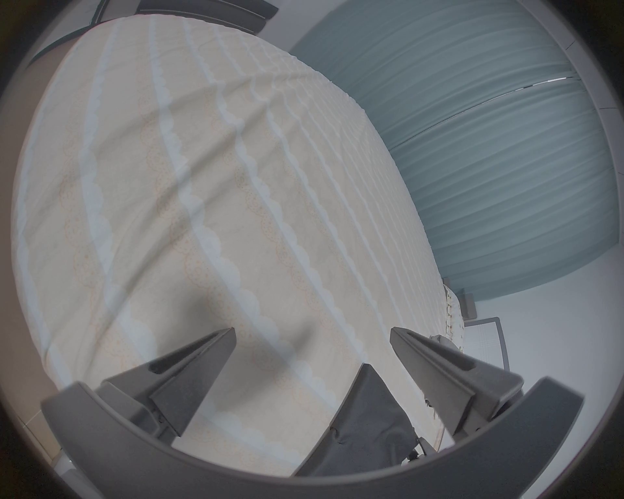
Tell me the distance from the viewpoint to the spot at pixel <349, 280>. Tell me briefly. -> Depth: 23.2 centimetres.
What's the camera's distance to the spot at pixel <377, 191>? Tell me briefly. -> Close to 45.1 centimetres.
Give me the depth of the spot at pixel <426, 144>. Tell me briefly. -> Estimated at 105.4 centimetres.
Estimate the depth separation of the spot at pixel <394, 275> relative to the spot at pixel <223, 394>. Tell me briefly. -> Around 27.2 centimetres deeper.
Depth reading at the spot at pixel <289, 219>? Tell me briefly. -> Maybe 18.5 centimetres.
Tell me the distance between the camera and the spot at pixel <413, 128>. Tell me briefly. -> Its depth is about 105.2 centimetres.
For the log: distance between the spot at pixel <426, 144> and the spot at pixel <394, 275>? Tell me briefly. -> About 136.1 centimetres apart.
